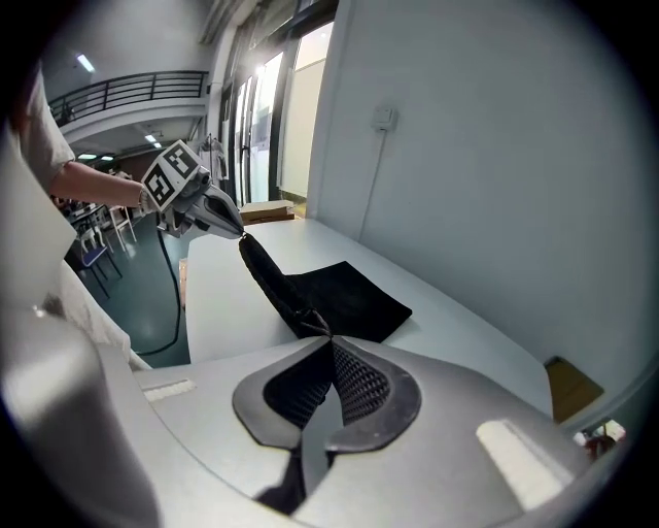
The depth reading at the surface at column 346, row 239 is 66 cm.
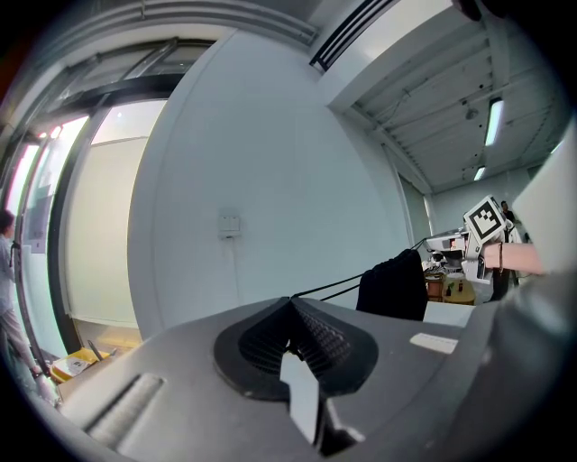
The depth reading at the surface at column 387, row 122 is 132 cm.
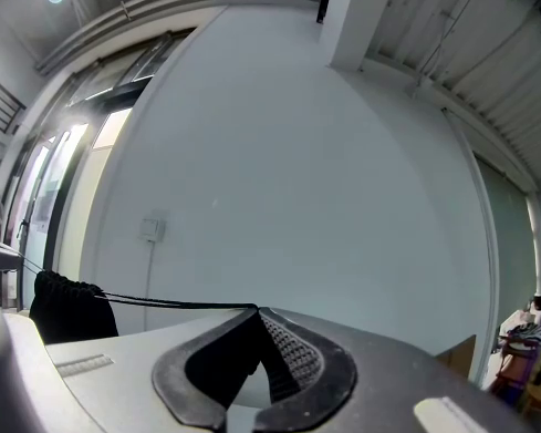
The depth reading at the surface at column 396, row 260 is 56 cm.
